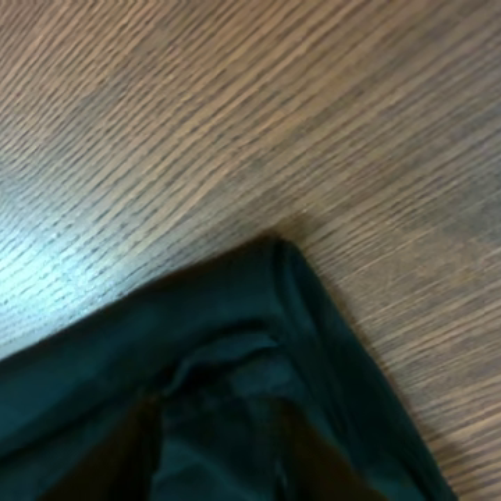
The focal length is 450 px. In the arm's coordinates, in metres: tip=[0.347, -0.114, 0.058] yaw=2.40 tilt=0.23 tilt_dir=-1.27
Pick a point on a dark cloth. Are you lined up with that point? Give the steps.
Dark cloth: pixel (227, 340)
Going straight down, the gripper lands at: (249, 297)
Offset right in the picture ≈ -0.008 m
Offset up in the picture ≈ -0.018 m
Picture right, in the arm's axes = (cos(yaw), sin(yaw)) = (cos(2.40), sin(2.40)) = (-0.737, 0.675)
Picture up, in the arm's axes = (-sin(yaw), cos(yaw)) = (-0.675, -0.737)
Move = offset right × picture right + offset up × picture up = -0.008 × (-0.737, 0.675) + (-0.018) × (-0.675, -0.737) = (0.018, 0.008) m
Goal = tip + move = (0.347, -0.114) + (0.018, 0.008) = (0.365, -0.106) m
Distance to move = √(0.018² + 0.008²) = 0.01970 m
Lined up (within 0.02 m)? 0.01970 < 0.02, so yes
